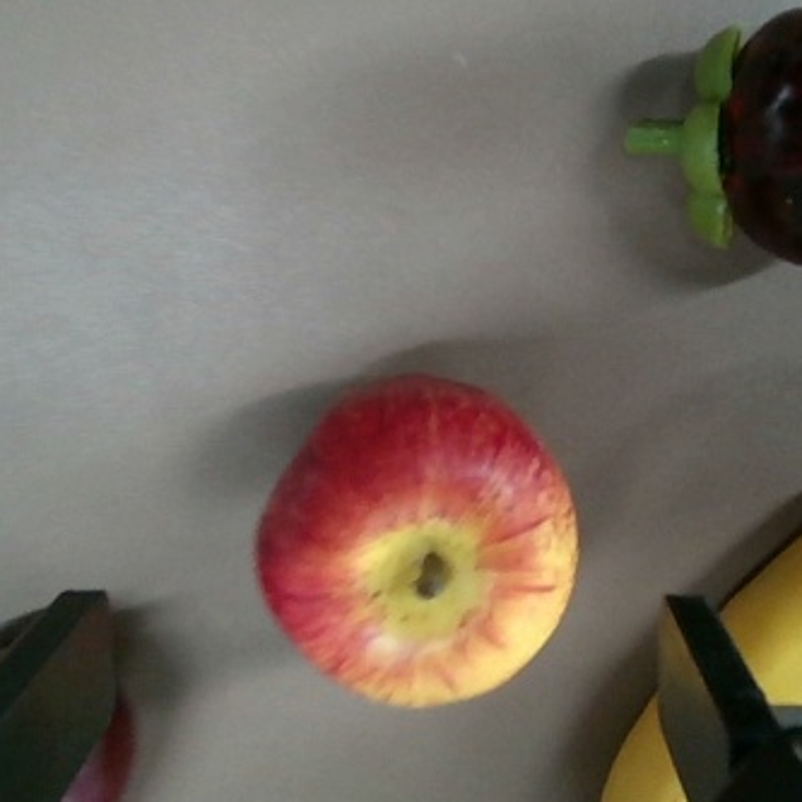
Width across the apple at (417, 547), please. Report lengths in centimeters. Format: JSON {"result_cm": 6.8}
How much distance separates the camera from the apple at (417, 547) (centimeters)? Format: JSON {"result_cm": 19.9}
